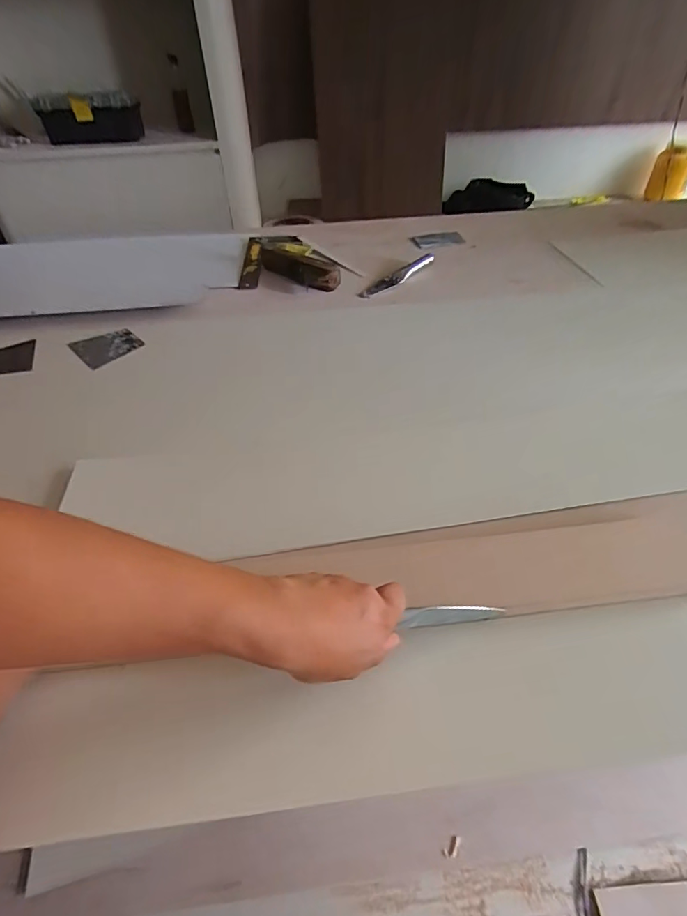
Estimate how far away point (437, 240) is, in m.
1.091
